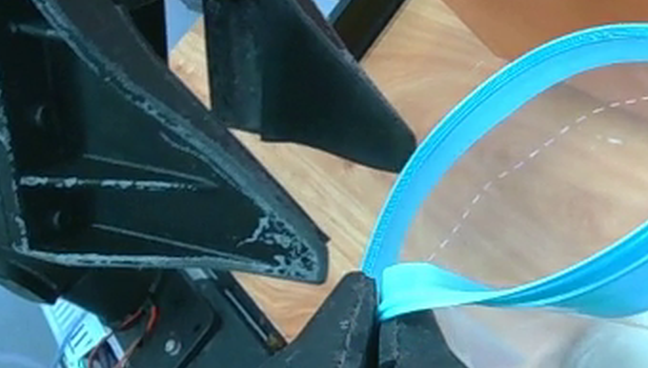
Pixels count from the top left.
1. depth of the surface at (0, 142)
8.0 in
2. How far does the camera sit from the surface at (33, 56)?
7.9 in
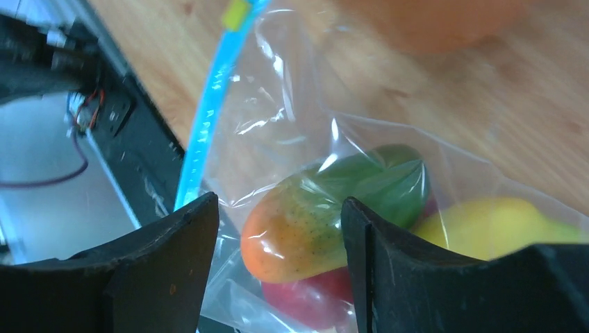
3. depth of the surface at (129, 244)
3.5 in
4. How far does the camera sit from the surface at (362, 281)?
4.1 in
